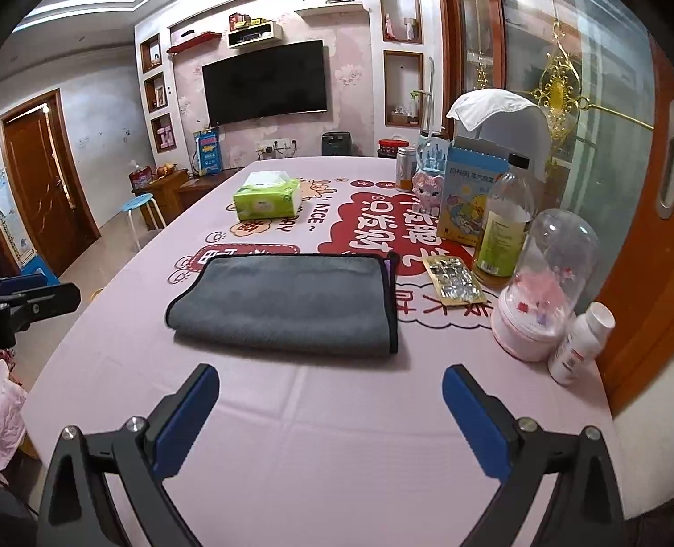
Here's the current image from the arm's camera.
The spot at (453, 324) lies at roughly 32.7cm from the camera.
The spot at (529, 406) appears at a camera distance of 22.1cm.
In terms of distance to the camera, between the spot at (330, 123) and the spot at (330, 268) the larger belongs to the spot at (330, 123).
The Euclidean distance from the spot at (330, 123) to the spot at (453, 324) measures 216.0cm.
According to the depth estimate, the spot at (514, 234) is 31.5cm from the camera.
